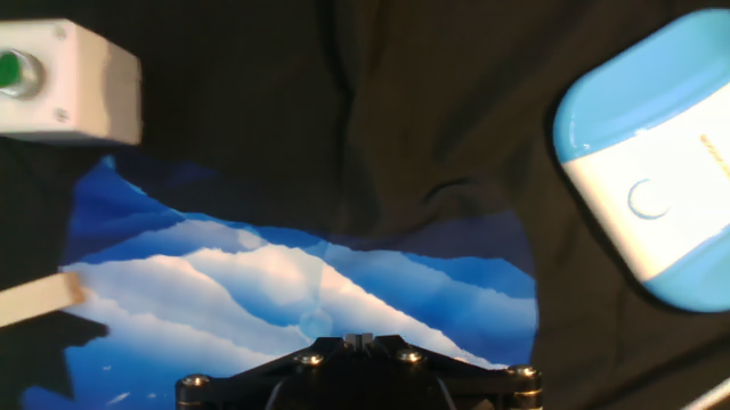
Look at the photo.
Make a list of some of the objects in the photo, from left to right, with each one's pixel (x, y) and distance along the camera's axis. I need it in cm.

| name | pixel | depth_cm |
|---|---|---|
| white stick | [55, 292] | 39.0 |
| white push button box | [62, 81] | 32.9 |
| blue mountain print sheet | [177, 294] | 38.9 |
| blue and white case | [643, 137] | 31.8 |

